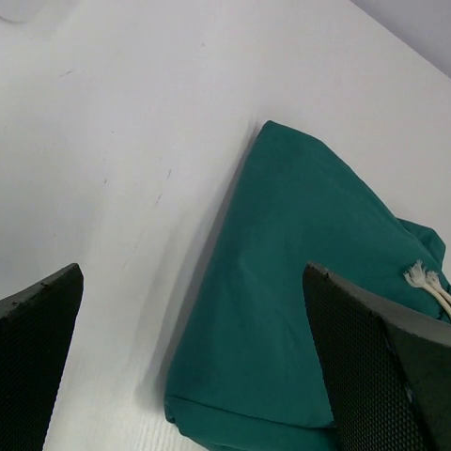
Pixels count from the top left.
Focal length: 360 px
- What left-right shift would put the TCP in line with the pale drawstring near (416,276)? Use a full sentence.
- The left/right displacement of the pale drawstring near (416,276) relative to the tool tip is 0.200 m right.
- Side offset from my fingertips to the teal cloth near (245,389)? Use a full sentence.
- Seen from the wrist camera, the teal cloth near (245,389) is offset from the fingertips by 0.037 m right.
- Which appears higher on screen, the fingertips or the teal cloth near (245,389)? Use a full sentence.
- In the picture, the fingertips appear higher than the teal cloth near (245,389).
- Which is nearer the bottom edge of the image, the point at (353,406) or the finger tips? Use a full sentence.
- The point at (353,406) is closer to the bottom edge than the finger tips.
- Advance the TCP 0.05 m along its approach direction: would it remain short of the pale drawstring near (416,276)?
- Yes
